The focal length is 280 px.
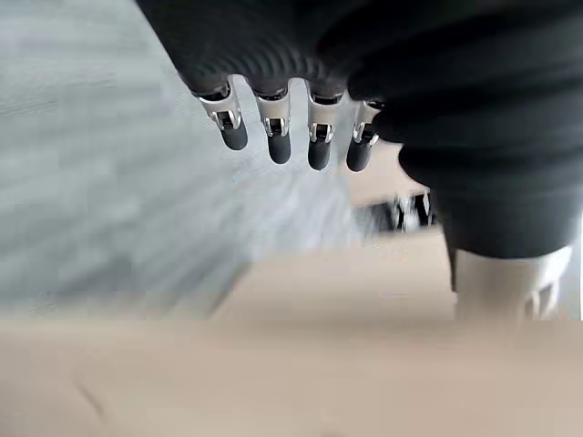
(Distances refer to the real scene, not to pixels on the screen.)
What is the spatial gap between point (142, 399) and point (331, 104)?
146 millimetres

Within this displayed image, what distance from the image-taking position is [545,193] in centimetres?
6.2

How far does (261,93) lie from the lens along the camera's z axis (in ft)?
0.446

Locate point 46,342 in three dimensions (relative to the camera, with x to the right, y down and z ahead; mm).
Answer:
(-122, 52, 136)

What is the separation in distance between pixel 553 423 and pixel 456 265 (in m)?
0.044

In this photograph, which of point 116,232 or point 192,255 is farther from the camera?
point 192,255

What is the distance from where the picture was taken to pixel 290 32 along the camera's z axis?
6.0cm

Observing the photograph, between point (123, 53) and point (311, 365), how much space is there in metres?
0.999

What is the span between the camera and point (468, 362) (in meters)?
0.083

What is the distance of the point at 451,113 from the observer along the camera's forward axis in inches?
2.09

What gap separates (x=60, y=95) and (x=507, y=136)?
2.791ft

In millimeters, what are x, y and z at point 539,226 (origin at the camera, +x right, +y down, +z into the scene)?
(58, -2, 68)

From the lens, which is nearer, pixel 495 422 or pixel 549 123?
pixel 549 123

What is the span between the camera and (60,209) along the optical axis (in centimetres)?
57.2

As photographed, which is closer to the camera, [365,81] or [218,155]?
[365,81]

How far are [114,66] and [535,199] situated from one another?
972mm

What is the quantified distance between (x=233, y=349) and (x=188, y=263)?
0.749 m

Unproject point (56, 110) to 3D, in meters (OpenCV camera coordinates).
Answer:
(-0.522, -0.266, 0.608)

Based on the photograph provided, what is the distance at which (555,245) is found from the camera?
2.75 inches

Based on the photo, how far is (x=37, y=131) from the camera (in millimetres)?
570

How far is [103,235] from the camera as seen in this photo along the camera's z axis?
0.629m

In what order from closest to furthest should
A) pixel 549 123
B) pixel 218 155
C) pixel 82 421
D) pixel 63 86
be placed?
pixel 549 123
pixel 82 421
pixel 63 86
pixel 218 155

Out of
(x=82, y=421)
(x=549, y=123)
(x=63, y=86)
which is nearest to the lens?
(x=549, y=123)
